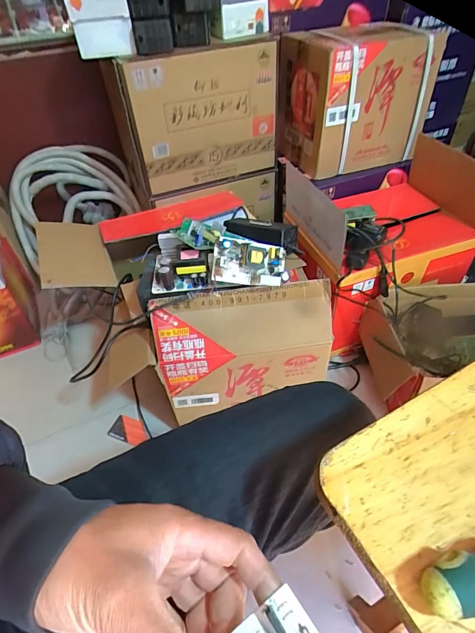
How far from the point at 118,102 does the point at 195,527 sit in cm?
94.7

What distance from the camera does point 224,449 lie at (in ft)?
1.134

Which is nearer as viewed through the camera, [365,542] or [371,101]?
[365,542]

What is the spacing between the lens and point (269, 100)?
0.924 metres

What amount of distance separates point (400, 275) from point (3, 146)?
1232 mm

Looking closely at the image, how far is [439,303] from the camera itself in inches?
33.53

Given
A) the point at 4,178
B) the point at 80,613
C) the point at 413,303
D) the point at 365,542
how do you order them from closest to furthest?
the point at 80,613
the point at 365,542
the point at 413,303
the point at 4,178

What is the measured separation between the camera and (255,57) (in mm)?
863

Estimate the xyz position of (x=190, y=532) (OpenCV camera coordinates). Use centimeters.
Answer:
(-2.8, 12.8, 22.2)

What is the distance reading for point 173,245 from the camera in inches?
25.98

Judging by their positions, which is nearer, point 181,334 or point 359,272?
point 181,334

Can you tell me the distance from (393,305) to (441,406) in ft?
2.029

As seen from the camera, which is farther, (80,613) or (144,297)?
(144,297)

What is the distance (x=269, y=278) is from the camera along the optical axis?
0.593 m

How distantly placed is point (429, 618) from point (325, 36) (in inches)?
39.01

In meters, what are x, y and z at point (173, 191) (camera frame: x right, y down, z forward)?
(-0.172, -0.336, 1.004)

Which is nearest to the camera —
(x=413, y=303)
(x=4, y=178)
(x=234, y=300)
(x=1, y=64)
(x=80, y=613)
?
(x=80, y=613)

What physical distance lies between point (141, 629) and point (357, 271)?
2.372ft

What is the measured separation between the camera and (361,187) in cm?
100.0

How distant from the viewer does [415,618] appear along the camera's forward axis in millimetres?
190

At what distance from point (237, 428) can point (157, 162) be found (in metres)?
0.784

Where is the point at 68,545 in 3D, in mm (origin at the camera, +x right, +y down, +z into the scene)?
(-85, 116, 190)

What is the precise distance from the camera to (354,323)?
0.916 m
